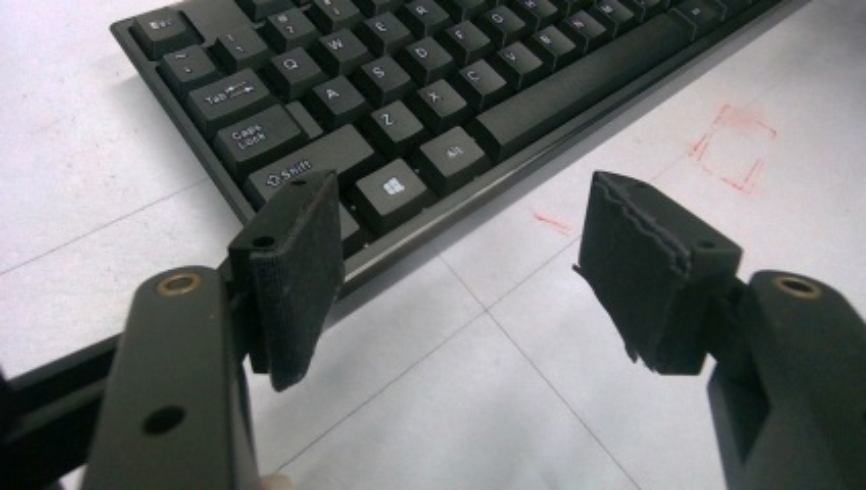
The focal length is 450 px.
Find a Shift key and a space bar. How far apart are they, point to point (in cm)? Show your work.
Shift key: at (342, 154), depth ≈ 13.5 cm
Space bar: at (530, 115), depth ≈ 15.3 cm
Difference in the image plane ≈ 6.4 cm
Depth difference = 15.3 − 13.5 = 1.8 cm
Total distance = √(difference in the image plane² + depth difference²) = √(6.4² + 1.8²) = 6.6 cm
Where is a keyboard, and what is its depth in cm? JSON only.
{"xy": [421, 96], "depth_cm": 14.9}
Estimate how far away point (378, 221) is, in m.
0.128
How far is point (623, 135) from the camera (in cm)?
17.8
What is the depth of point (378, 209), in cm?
12.8
